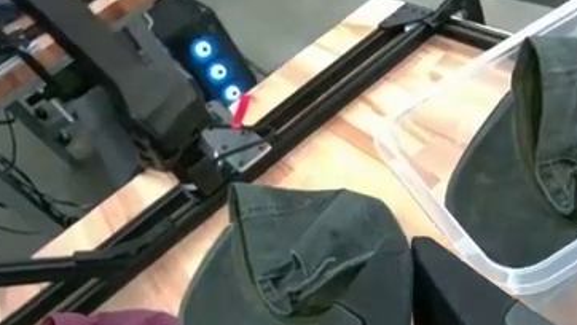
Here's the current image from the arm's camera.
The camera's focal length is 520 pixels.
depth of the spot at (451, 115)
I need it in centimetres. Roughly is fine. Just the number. 58
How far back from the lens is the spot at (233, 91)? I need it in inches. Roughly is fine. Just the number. 93
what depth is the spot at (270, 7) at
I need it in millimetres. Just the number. 3317
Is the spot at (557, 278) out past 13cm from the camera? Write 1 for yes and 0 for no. 1
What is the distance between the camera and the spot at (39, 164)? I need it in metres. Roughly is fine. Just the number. 2.68
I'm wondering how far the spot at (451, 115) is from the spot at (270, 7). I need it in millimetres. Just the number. 2897
